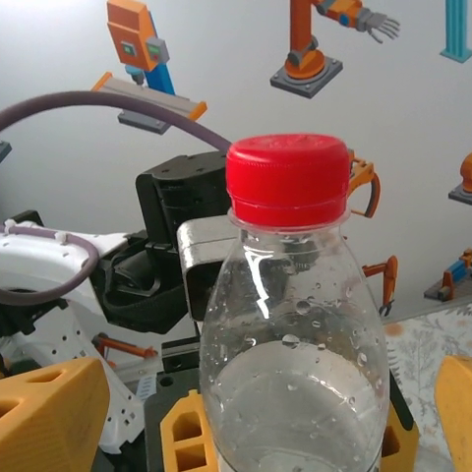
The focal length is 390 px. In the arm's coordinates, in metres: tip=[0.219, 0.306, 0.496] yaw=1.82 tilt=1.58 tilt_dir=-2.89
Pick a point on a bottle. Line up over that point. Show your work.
Bottle: at (295, 366)
Spot straight below the gripper: (281, 413)
Gap right in the picture ≈ 0.005 m
Gap up in the picture ≈ 0.007 m
Picture right, in the arm's axes = (cos(yaw), sin(yaw)) = (cos(1.82), sin(1.82)) = (-0.247, 0.969)
Picture up, in the arm's axes = (-sin(yaw), cos(yaw)) = (-0.969, -0.247)
Move = gap right * picture right + gap up * picture up = 0.005 * (-0.247, 0.969) + 0.007 * (-0.969, -0.247) = (-0.008, 0.003) m
Target = tip + move = (0.219, 0.306) + (-0.008, 0.003) = (0.211, 0.309) m
Distance to move = sqrt((-0.008)^2 + 0.003^2) = 0.009 m
Lined up before the move (within 0.02 m)? 0.009 < 0.02, so yes
